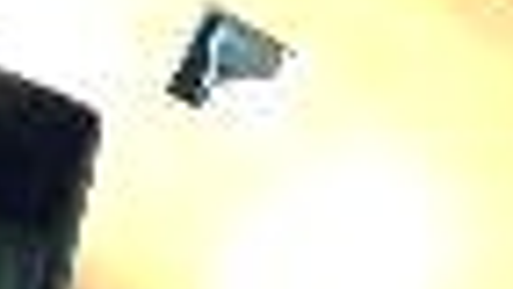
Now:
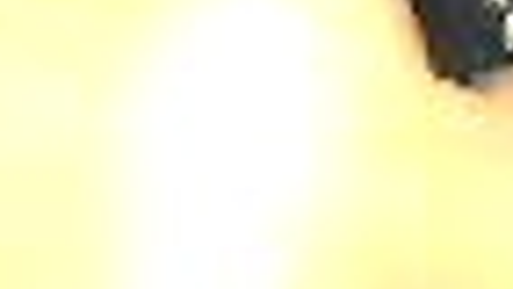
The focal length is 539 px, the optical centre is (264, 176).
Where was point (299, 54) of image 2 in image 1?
out of view
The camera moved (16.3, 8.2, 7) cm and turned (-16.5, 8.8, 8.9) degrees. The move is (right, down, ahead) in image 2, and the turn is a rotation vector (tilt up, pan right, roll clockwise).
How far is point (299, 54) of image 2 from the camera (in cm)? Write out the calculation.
Same point in image 1: out of view, so can't triangulate
Estimated depth ~ 69.7 cm
